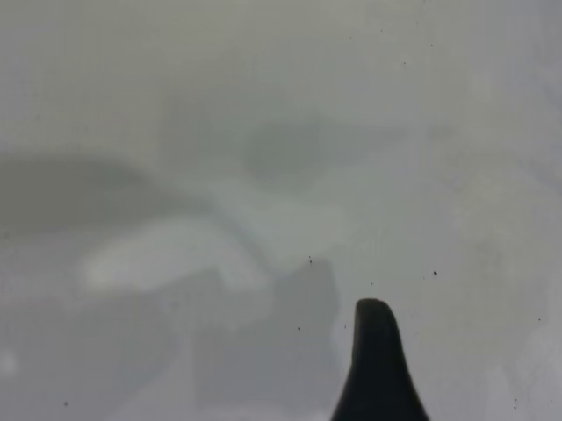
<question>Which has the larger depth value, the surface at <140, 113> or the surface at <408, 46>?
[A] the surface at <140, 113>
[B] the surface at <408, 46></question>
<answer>[B]</answer>
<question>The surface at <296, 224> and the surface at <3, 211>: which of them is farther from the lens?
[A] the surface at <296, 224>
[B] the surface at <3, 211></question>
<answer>[A]</answer>
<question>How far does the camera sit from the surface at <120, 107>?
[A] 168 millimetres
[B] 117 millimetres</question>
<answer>[A]</answer>
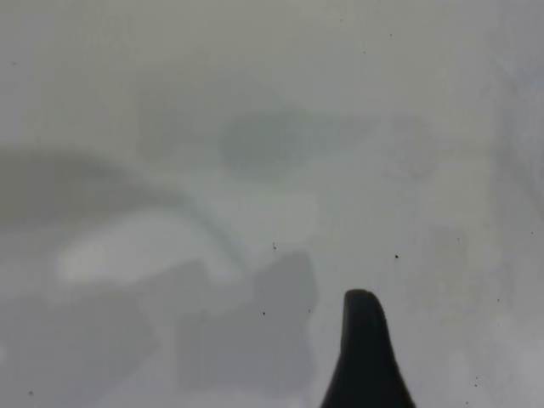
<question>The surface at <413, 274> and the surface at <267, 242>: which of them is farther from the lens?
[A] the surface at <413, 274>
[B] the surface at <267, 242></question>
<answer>[A]</answer>
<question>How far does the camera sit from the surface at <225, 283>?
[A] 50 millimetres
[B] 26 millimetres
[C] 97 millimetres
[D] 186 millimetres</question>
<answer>[D]</answer>
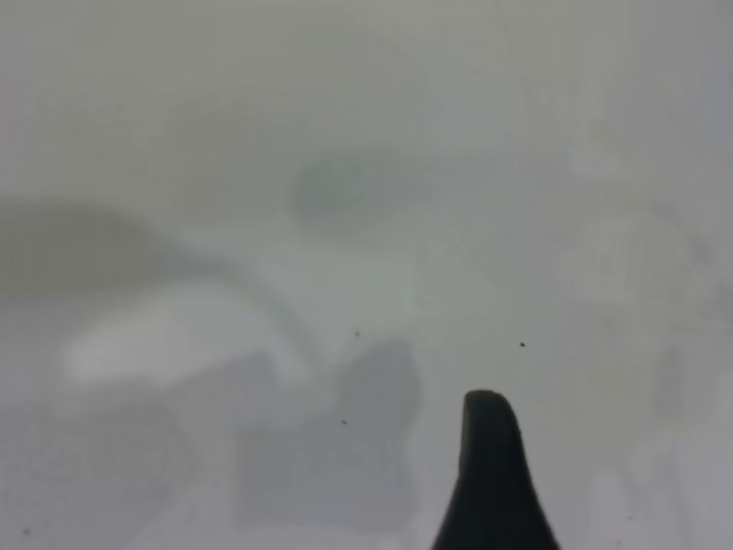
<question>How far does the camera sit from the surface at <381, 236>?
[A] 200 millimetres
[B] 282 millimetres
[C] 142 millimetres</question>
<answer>[A]</answer>
